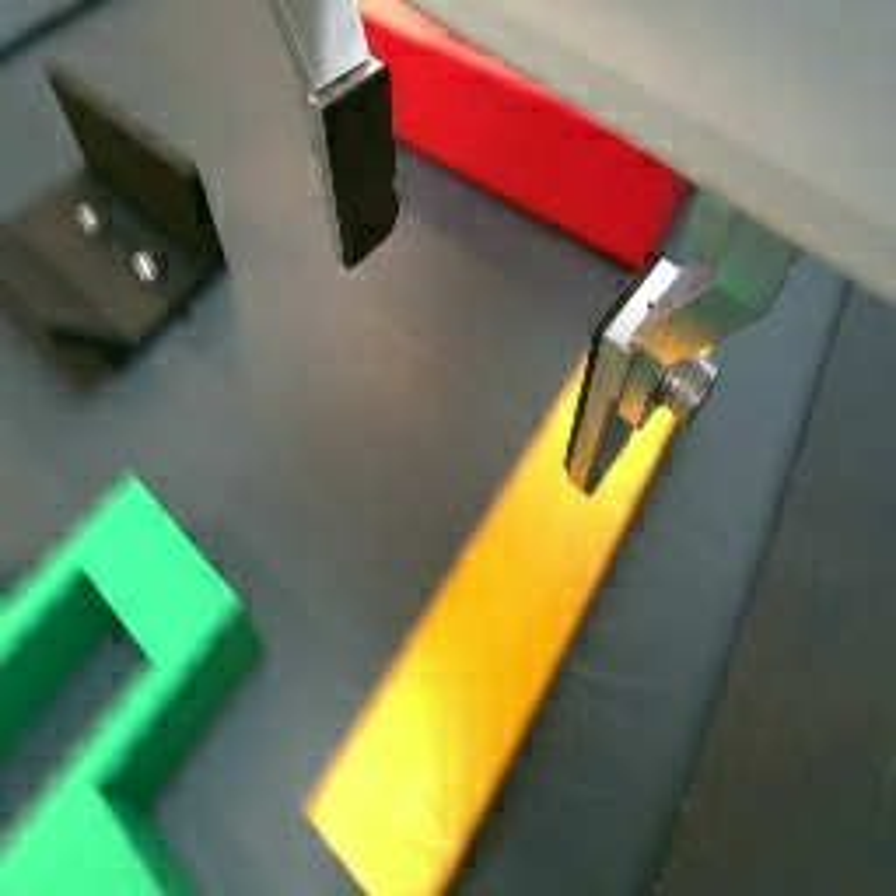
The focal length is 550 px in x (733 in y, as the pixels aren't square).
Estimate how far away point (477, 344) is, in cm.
26.5
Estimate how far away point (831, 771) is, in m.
0.148
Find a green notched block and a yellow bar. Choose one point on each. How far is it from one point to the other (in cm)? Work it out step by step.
Green notched block: at (89, 831), depth ≈ 15.0 cm
Yellow bar: at (404, 799), depth ≈ 14.7 cm
Difference in the image plane ≈ 8.8 cm
Depth difference = 15.0 - 14.7 = 0.3 cm
Straight-line distance = √(difference in the image plane² + depth difference²) = √(8.8² + 0.3²) = 8.8 cm
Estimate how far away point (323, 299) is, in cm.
28.0
